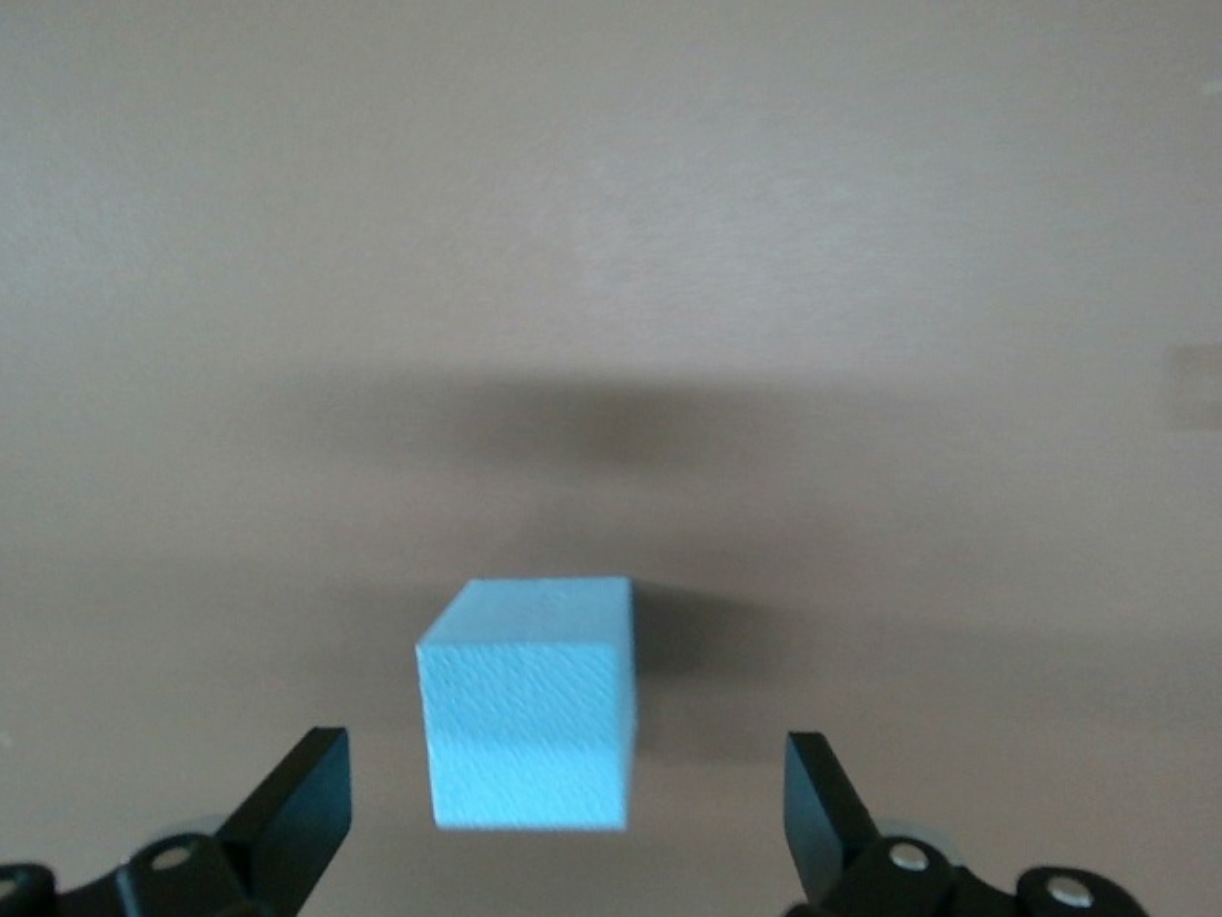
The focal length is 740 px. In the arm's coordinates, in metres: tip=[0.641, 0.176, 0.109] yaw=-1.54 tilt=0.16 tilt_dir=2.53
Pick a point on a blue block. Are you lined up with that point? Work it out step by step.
Blue block: pixel (527, 688)
Spot straight below the gripper: (601, 628)
Gap right in the image: about -0.022 m
Gap up in the image: about -0.016 m
Image right, in the arm's axes = (cos(yaw), sin(yaw)) = (cos(-1.54), sin(-1.54)) = (0.031, -1.000)
Image up, in the arm's axes = (-sin(yaw), cos(yaw)) = (1.000, 0.031)
Move = gap right * image right + gap up * image up = -0.022 * (0.031, -1.000) + (-0.016) * (1.000, 0.031) = (-0.017, 0.022) m
New position = tip + move = (0.641, 0.176) + (-0.017, 0.022) = (0.624, 0.198) m
Distance to move = sqrt((-0.017)^2 + 0.022^2) = 0.028 m
Lined up (within 0.02 m)? 0.028 >= 0.02, so no
